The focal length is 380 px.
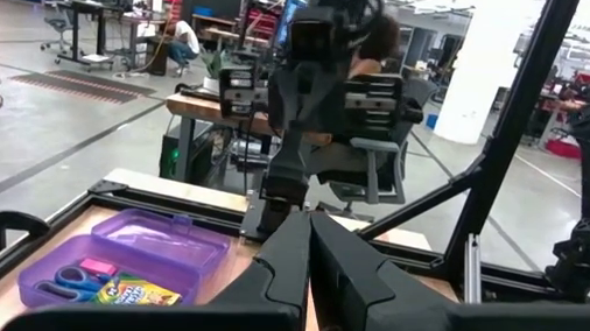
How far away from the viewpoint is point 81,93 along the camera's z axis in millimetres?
4312

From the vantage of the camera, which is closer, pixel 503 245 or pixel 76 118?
pixel 503 245

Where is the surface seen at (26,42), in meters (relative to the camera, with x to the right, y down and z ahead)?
(-3.981, -1.822, 5.373)

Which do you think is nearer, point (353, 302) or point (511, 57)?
point (353, 302)

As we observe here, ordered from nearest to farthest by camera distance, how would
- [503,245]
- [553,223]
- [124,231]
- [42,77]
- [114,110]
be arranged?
1. [124,231]
2. [503,245]
3. [553,223]
4. [114,110]
5. [42,77]

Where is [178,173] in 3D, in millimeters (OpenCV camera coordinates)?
(-619, 40, 1986)

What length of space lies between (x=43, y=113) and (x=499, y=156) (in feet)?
13.225

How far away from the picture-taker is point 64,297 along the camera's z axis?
47.9 cm

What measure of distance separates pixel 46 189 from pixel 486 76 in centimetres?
494.0

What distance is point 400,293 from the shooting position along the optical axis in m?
0.062

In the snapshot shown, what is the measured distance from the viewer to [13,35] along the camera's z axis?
5.221 metres

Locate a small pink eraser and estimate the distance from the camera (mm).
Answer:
(96,267), 543 mm

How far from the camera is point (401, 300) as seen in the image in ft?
0.194

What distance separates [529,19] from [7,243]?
5.565m

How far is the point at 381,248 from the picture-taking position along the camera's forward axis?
2.584 ft

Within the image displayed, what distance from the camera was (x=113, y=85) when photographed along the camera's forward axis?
4.919 meters

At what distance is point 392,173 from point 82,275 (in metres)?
1.506

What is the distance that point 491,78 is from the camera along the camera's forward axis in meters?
4.876

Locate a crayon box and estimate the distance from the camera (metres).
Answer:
(138, 295), 0.504 metres
